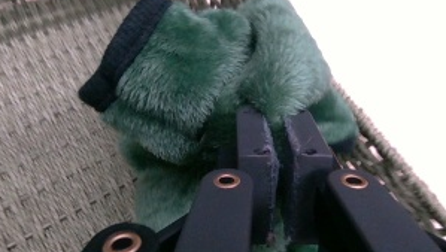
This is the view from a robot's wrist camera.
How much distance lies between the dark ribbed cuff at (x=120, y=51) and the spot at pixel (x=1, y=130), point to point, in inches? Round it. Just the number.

7

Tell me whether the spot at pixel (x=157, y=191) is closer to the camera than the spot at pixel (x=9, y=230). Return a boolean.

true

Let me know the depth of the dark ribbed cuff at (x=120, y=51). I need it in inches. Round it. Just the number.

5

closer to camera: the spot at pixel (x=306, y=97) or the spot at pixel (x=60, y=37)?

spot at pixel (x=306, y=97)

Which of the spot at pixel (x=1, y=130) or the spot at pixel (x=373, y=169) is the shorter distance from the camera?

spot at pixel (x=373, y=169)

